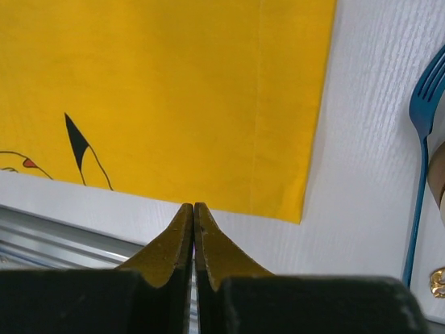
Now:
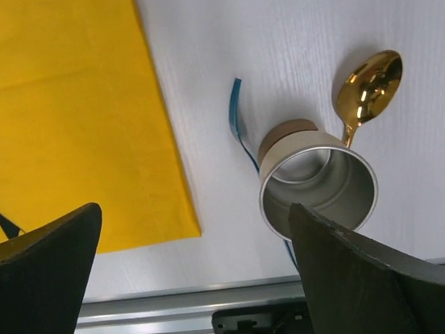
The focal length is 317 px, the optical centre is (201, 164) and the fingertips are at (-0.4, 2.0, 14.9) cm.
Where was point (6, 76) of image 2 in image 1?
out of view
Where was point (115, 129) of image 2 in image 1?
[246, 56]
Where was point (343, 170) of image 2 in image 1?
out of view
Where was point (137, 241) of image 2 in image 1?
[216, 203]
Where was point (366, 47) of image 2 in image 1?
out of view
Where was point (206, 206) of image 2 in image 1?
[323, 193]
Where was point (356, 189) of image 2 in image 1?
out of view
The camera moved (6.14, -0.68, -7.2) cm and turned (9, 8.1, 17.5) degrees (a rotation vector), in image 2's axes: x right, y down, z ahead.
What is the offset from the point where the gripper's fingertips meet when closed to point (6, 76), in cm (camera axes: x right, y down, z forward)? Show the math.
Same point in image 1: out of view, so can't triangulate
Estimated depth: about 27.6 cm
Right of the camera: about -17.2 cm
Down from the camera: about -7.8 cm
Offset = (right, down, depth) - fingertips = (-17.2, -7.8, 27.6) - (-0.4, 2.0, 14.9) = (-16.8, -9.8, 12.7) cm
Between the fingers? no
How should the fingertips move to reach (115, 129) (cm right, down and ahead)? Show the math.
Same point in image 1: (246, 56)
Lens distortion: small
With the camera's turn undone = (246, 56) rotated by (-9, -8.1, -17.5) degrees = (175, 107)
Shift in x = 175 - 115 = 60 px
Pixels from centre = 175 - 201 = -26 px
Depth = (focal length * move right - pixels from centre * move ahead) / shift = (317 * 6.14 - (-26) * (-7.2)) / 60 = (1946.38 - 187.2) / 60 = 1759.18 / 60 = 29.3 cm
Right of the camera = (x - centre x) * depth / focal length = (115 - 201) * 29.3 / 317 = -7.9 cm
Down from the camera = (y - centre y) * depth / focal length = (129 - 164) * 29.3 / 317 = -3.2 cm
Offset = (right, down, depth) - fingertips = (-7.9, -3.2, 29.3) - (-0.4, 2.0, 14.9) = (-7.5, -5.2, 14.4) cm
Between the fingers? no
